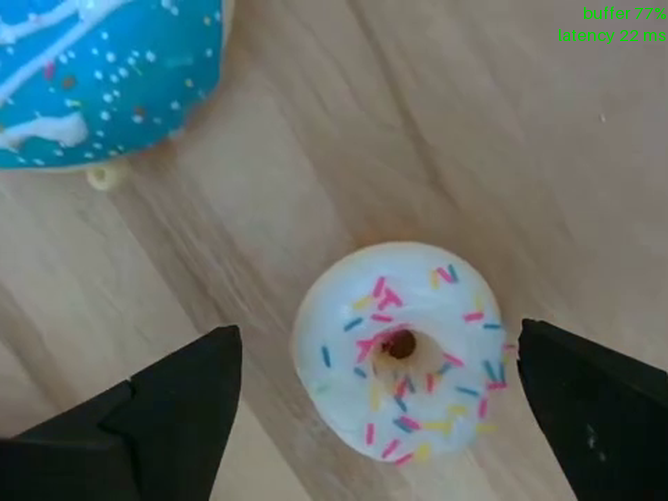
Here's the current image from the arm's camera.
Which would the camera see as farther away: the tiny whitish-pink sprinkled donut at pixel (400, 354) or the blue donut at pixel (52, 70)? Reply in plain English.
Between the tiny whitish-pink sprinkled donut at pixel (400, 354) and the blue donut at pixel (52, 70), the one lying at greater depth is the tiny whitish-pink sprinkled donut.
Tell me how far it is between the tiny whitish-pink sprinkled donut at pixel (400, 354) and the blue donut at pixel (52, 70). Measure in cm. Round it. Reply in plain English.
The straight-line distance between the tiny whitish-pink sprinkled donut at pixel (400, 354) and the blue donut at pixel (52, 70) is 9 cm.
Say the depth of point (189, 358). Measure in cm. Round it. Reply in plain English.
Along the camera's viewing axis, point (189, 358) is 8 cm out.
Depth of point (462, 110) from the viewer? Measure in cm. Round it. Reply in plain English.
Relative to the camera, point (462, 110) sits at a depth of 10 cm.
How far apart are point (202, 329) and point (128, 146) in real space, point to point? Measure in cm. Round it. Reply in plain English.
Straight-line distance, point (202, 329) to point (128, 146): 5 cm.
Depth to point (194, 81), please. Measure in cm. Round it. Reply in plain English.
Point (194, 81) is at a depth of 9 cm.
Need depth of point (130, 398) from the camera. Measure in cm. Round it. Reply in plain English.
The range from the camera to point (130, 398) is 7 cm.
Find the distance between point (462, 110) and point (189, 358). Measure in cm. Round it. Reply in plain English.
Measured point to point, point (462, 110) and point (189, 358) are 8 cm apart.
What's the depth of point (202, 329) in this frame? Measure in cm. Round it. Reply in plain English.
Point (202, 329) appears at a camera distance of 12 cm.
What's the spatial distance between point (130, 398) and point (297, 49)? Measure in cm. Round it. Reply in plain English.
The vector from point (130, 398) to point (297, 49) has a length of 8 cm.
